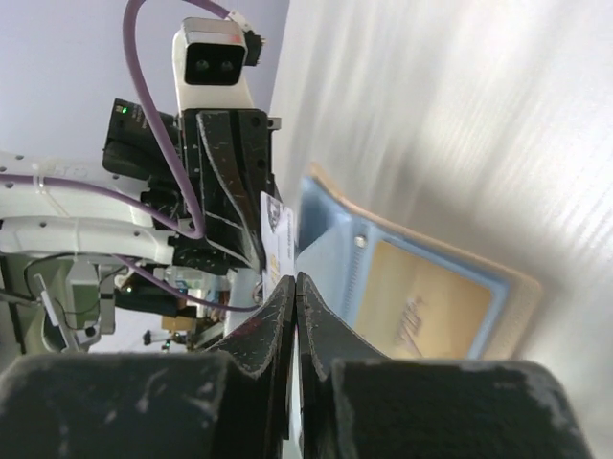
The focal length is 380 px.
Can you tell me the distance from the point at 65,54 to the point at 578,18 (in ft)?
2.465

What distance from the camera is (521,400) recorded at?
0.103ft

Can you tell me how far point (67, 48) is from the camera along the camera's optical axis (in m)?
0.634

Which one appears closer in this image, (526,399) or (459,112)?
(526,399)

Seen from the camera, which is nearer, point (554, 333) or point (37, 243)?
point (554, 333)

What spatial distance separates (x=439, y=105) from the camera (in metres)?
0.222

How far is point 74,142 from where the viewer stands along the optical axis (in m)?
0.719

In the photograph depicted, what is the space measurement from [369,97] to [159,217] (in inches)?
9.36

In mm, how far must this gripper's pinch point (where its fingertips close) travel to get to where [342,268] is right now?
45

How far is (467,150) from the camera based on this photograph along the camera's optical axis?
197 mm

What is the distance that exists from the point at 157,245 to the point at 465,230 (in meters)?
0.385

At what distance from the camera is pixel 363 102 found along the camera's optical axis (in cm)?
32.2

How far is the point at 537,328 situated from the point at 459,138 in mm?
106

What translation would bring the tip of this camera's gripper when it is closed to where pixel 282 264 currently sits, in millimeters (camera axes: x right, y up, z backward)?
(-10, 2, -68)

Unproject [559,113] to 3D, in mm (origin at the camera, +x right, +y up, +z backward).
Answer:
(102, 48, -149)

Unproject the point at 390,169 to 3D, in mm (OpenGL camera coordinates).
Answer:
(61, 46, -272)

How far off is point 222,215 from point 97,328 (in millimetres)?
802

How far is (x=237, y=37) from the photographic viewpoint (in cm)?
25.6

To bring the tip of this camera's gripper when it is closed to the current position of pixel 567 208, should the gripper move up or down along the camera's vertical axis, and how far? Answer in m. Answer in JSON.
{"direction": "up", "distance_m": 0.029}

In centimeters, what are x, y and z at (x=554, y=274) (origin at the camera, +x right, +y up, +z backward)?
(9.8, -1.7, -14.6)

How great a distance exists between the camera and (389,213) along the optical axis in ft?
0.882

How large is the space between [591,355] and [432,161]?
0.130 meters

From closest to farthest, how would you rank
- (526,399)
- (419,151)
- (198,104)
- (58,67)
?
1. (526,399)
2. (419,151)
3. (198,104)
4. (58,67)

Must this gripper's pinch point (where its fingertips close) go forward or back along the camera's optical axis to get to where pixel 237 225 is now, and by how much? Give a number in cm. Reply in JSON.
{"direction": "forward", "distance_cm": 11.8}

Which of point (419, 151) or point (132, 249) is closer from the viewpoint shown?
point (419, 151)

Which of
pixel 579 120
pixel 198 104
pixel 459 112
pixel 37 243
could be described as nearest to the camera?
pixel 579 120

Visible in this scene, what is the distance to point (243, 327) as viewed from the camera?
92 millimetres
